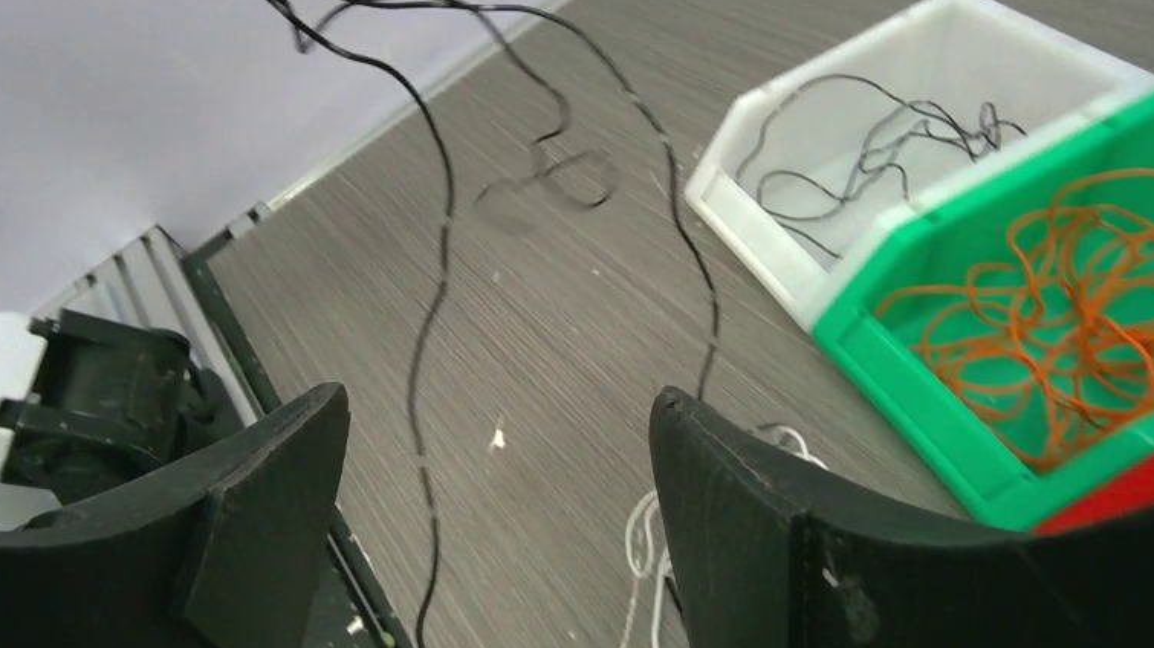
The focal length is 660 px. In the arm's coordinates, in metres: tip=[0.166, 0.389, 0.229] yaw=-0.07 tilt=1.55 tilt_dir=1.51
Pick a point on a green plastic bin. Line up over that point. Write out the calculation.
Green plastic bin: at (954, 239)
Spot straight below the gripper: (637, 627)
Gap right in the picture ≈ 0.172 m
Gap up in the picture ≈ 0.135 m
Picture right, in the arm's axes = (cos(yaw), sin(yaw)) = (cos(-0.07), sin(-0.07)) = (0.998, -0.070)
Picture up, in the arm's axes = (-sin(yaw), cos(yaw)) = (0.070, 0.998)
Move = gap right × picture right + gap up × picture up = 0.172 × (0.998, -0.070) + 0.135 × (0.070, 0.998) = (0.181, 0.123) m
Goal = tip + move = (0.166, 0.389) + (0.181, 0.123) = (0.347, 0.512) m
Distance to move = √(0.181² + 0.123²) = 0.219 m
Lined up before moving (within 0.02 m)? 0.219 ≥ 0.02, so no
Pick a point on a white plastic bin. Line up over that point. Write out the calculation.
White plastic bin: at (959, 52)
Spot straight below the gripper: (637, 627)
Gap right in the picture ≈ 0.227 m
Gap up in the picture ≈ 0.270 m
Picture right, in the arm's axes = (cos(yaw), sin(yaw)) = (cos(-0.07), sin(-0.07)) = (0.998, -0.070)
Picture up, in the arm's axes = (-sin(yaw), cos(yaw)) = (0.070, 0.998)
Move = gap right × picture right + gap up × picture up = 0.227 × (0.998, -0.070) + 0.270 × (0.070, 0.998) = (0.245, 0.254) m
Goal = tip + move = (0.166, 0.389) + (0.245, 0.254) = (0.411, 0.643) m
Distance to move = √(0.245² + 0.254²) = 0.353 m
Lined up before moving (within 0.02 m)? 0.353 ≥ 0.02, so no
